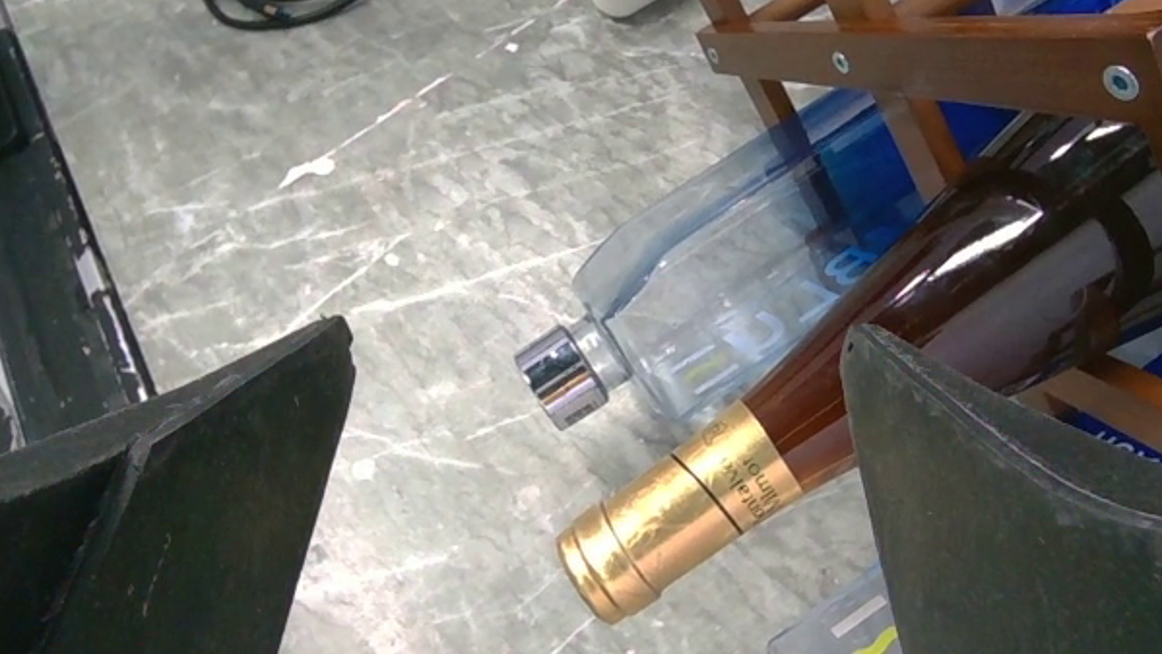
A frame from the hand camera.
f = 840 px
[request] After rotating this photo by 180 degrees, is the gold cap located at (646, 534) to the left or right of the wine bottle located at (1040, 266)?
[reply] right
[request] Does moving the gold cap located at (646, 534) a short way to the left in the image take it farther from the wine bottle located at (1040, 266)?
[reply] yes
